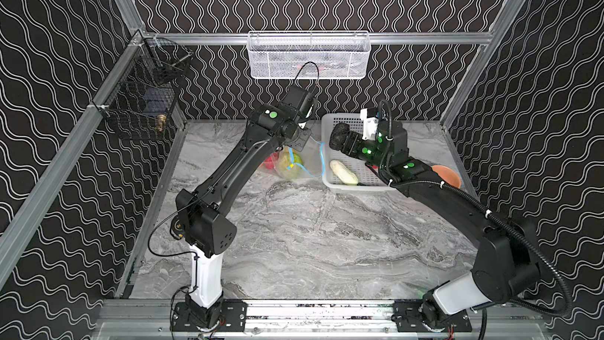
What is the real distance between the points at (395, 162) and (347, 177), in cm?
35.8
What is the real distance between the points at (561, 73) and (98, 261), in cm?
132.1
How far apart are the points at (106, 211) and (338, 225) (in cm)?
70.1
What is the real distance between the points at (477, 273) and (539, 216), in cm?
44.8
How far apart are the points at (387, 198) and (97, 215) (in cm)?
89.9
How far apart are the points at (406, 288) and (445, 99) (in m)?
0.783
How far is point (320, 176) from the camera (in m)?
0.905
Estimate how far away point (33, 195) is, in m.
0.552
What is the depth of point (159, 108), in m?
0.857
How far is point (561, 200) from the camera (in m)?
0.697
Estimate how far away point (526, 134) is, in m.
0.810
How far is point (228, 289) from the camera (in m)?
0.808
